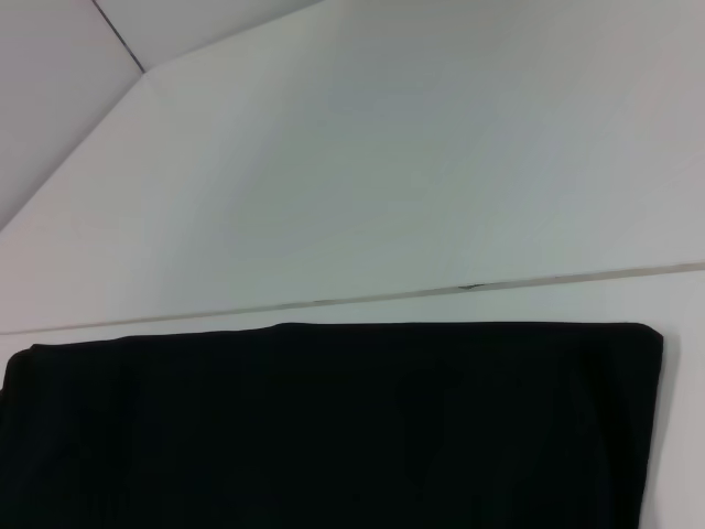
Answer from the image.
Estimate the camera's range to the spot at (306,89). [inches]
30.1 in

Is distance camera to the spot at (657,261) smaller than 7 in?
no

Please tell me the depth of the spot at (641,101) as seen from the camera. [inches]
18.3 in

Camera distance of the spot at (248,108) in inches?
31.7 in

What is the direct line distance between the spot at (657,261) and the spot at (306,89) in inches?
19.8 in

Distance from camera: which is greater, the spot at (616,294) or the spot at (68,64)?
the spot at (68,64)

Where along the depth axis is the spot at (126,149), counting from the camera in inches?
35.6 in

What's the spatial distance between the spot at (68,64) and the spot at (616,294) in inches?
36.9 in

